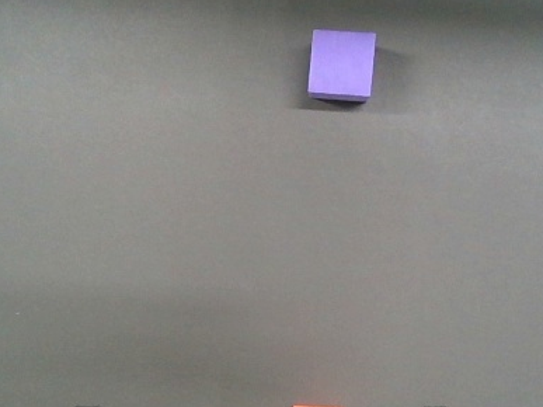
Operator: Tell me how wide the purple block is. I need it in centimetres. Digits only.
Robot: 6.0
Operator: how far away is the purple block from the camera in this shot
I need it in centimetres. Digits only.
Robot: 52.6
